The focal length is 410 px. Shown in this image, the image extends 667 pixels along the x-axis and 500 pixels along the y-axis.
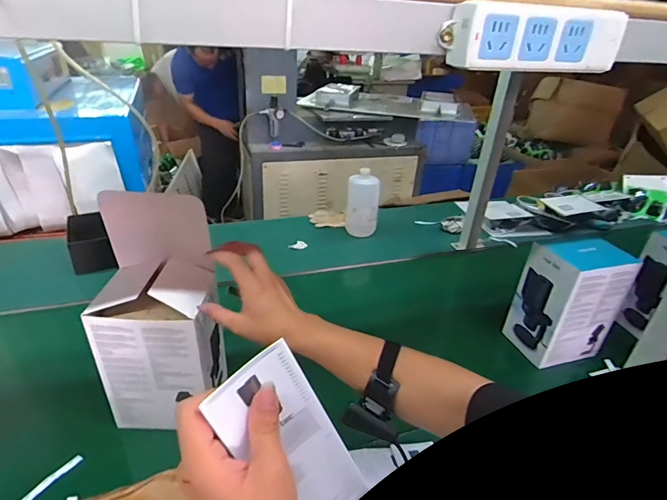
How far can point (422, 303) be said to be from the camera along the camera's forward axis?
1088mm

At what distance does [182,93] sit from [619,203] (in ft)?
8.18

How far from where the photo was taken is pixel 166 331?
55.5cm

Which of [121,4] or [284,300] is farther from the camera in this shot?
[284,300]

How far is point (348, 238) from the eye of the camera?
1.30 metres

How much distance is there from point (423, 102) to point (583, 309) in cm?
204.1

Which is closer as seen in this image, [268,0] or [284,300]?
[268,0]

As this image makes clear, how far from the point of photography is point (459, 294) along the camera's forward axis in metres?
1.10

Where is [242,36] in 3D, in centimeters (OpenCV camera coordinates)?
(-7.1, -16.5, 31.6)

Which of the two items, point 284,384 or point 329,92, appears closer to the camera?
point 284,384

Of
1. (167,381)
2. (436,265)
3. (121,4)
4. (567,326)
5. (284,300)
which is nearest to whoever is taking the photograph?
(121,4)

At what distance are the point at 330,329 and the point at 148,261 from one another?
30.8 cm

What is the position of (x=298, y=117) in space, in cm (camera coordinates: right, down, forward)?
(-18.9, -72.0, 222.4)

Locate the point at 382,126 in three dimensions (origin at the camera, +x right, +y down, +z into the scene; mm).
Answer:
(296, -750, 2483)

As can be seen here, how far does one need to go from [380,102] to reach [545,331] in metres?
2.05

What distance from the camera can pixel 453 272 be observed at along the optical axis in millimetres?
1131

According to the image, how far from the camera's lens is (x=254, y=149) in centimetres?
224.8

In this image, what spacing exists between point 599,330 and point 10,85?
5.694ft

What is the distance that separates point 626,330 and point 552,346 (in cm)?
31.2

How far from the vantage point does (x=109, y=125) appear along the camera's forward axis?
135.1 cm

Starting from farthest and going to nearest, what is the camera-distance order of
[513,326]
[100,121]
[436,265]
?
1. [100,121]
2. [436,265]
3. [513,326]

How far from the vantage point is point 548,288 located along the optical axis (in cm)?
78.1

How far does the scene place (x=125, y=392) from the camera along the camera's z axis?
0.62 m
